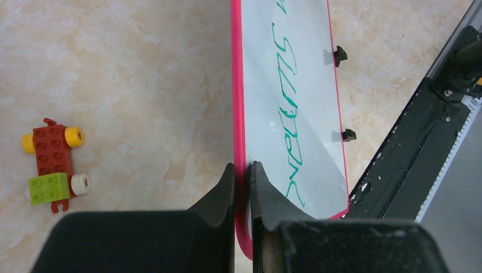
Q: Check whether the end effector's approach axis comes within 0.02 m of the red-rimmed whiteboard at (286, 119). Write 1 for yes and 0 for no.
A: 0
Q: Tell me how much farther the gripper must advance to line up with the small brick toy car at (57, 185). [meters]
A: about 0.059 m
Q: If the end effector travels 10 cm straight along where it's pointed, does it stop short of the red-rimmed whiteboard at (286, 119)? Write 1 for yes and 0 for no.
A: 0
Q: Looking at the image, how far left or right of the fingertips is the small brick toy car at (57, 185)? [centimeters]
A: left by 22.1 cm
